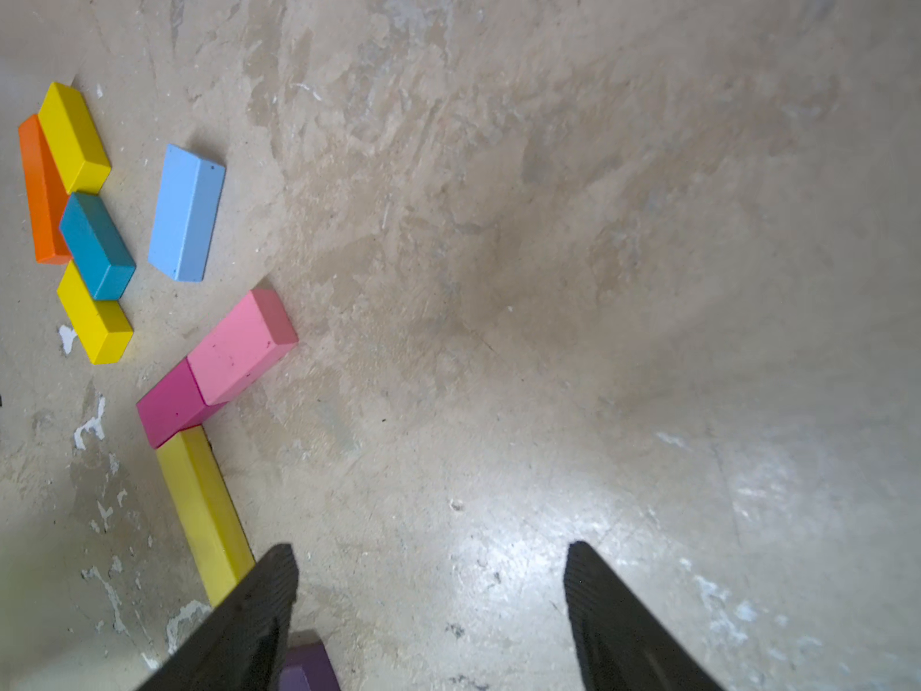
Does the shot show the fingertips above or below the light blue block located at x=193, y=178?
below
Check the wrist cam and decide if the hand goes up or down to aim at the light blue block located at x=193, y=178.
up
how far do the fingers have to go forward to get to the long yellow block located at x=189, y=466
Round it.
about 10 cm
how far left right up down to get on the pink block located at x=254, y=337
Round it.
left by 8 cm; up by 1 cm
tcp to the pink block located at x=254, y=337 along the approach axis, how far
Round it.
about 10 cm
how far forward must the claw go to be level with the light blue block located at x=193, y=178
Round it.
about 14 cm
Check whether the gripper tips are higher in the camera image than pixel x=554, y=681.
yes
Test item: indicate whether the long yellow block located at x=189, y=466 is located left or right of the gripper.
left
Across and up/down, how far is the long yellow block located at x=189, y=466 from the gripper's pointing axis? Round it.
left by 13 cm; down by 6 cm
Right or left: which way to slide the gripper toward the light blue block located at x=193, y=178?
left
